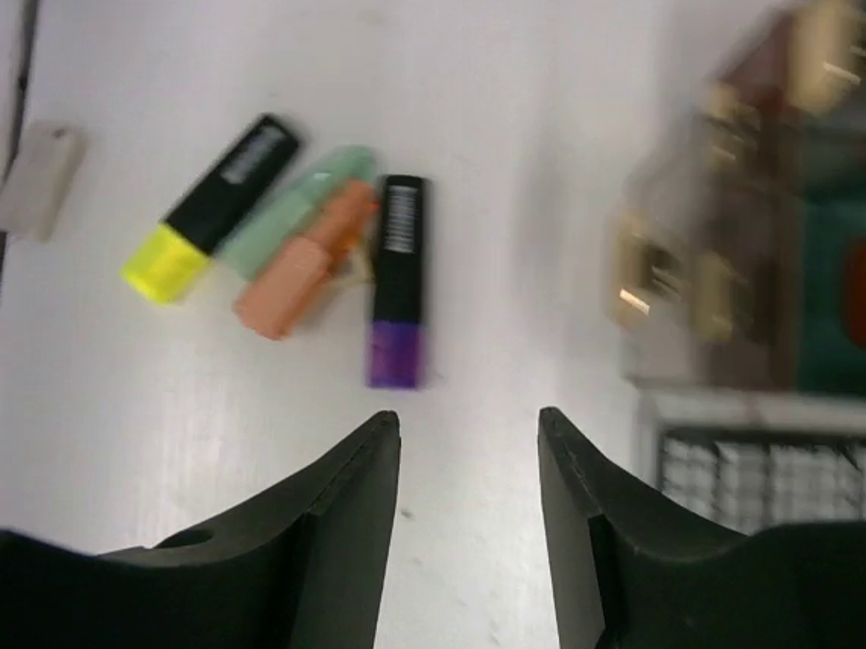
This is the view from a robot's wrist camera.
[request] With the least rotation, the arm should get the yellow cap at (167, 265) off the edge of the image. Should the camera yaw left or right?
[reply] Right.
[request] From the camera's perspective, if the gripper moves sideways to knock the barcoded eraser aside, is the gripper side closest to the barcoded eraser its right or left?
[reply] Left.
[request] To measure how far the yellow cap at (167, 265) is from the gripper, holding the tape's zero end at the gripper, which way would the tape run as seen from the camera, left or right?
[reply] Left.
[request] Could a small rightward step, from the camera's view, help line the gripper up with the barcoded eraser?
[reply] No.
